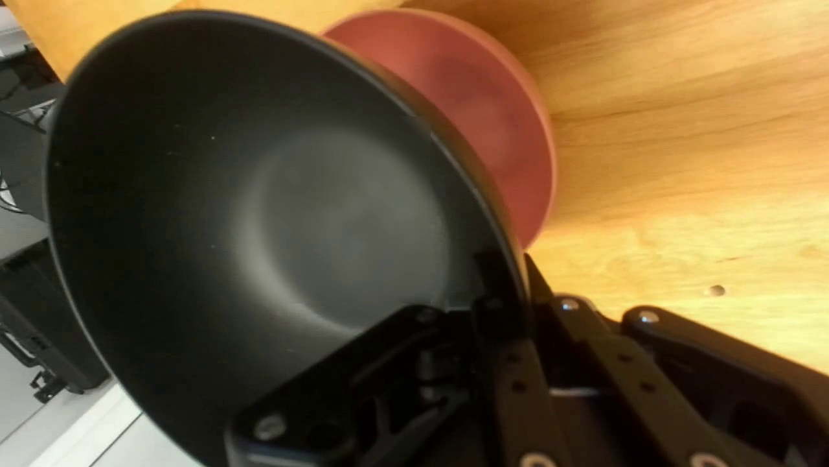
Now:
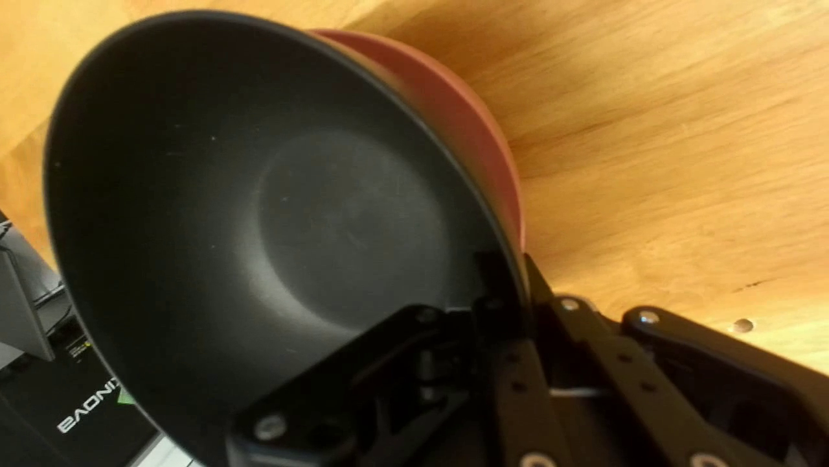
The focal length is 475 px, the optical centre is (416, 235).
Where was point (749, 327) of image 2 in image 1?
[721, 292]
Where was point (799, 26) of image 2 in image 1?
[811, 55]
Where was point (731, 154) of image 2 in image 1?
[734, 152]
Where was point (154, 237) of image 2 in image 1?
moved
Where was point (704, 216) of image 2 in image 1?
[703, 199]
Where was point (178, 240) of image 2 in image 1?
moved
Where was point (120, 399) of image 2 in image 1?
hidden
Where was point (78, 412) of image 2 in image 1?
hidden
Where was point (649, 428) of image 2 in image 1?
on the gripper
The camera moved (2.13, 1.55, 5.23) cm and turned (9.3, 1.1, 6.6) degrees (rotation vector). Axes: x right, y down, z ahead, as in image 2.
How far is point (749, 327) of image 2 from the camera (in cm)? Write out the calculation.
Match in image 1: (721, 292)
Lens distortion: small
Without the rotation = (721, 292) rotated by (-9.3, -1.1, -6.6) degrees = (725, 335)
Parallax in x = 725 - 749 = -24 px
Pixels from centre = 725 - 416 = 309 px
Depth = (focal length × move right - pixels from centre × move ahead) / parallax = (475 × 2.13 - 309 × 5.23) / (-24) = (1011.75 - 1616.07) / (-24) = -604.32 / (-24) = 25.2 cm
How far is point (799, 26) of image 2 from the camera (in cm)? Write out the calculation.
Match in image 1: (811, 55)
Lens distortion: small
Without the rotation = (811, 55) rotated by (-9.3, -1.1, -6.6) degrees = (758, 101)
Parallax in y = 101 - 26 = 75 px
Pixels from centre = 101 - 235 = -134 px
Depth = (focal length × move down - pixels from centre × move ahead) / parallax = (475 × 1.55 - (-134) × 5.23) / 75 = (736.25 - (-700.82)) / 75 = 1437.07 / 75 = 19.2 cm
